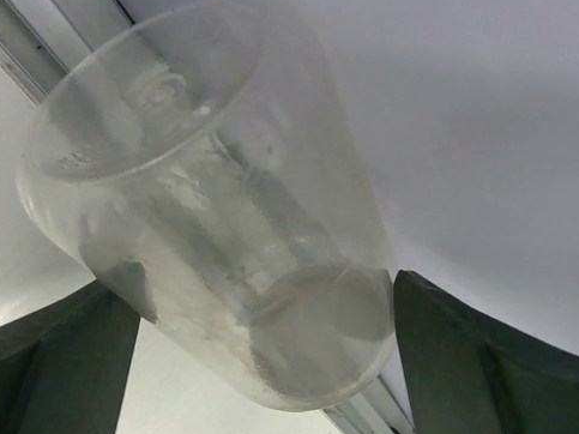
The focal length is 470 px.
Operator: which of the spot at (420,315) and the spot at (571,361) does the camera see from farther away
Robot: the spot at (420,315)
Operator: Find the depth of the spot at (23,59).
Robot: 4.7 in
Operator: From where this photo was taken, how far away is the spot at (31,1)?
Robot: 4.6 in
